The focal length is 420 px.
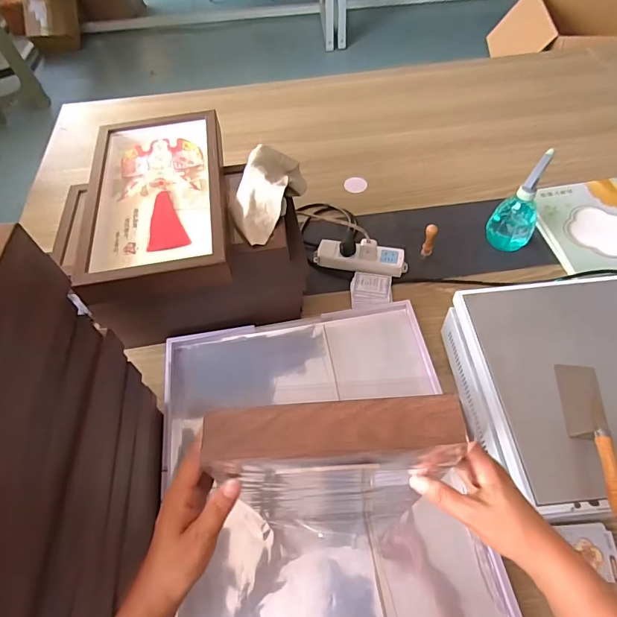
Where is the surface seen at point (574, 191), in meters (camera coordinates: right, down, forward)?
(0.576, -0.252, 0.908)

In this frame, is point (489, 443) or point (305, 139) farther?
point (305, 139)

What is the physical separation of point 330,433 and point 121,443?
0.323 m

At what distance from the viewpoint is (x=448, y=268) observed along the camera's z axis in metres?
0.900

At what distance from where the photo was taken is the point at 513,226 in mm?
816

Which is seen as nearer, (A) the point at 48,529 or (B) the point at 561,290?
(A) the point at 48,529

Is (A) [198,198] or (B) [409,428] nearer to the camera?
(B) [409,428]

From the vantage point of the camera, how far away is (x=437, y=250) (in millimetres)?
900

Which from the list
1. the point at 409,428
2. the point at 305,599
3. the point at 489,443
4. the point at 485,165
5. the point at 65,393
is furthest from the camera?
the point at 485,165

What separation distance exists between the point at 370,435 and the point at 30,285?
0.995ft

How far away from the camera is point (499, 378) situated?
575 millimetres

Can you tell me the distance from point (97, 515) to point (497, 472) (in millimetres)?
397

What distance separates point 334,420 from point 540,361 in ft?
1.308

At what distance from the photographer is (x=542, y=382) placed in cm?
56.7

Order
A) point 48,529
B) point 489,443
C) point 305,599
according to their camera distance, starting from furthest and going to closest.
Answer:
1. point 305,599
2. point 489,443
3. point 48,529

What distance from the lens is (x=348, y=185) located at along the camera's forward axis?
986 millimetres

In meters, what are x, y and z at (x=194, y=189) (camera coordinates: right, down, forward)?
(-0.178, -0.186, 0.658)

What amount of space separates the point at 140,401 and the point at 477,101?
3.926 feet

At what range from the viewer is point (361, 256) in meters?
0.826

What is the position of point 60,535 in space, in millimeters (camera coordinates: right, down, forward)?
(-221, 203, 376)

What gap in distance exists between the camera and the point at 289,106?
1276 mm

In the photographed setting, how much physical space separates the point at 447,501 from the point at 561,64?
54.58 inches

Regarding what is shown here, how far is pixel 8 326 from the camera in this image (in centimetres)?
32.2
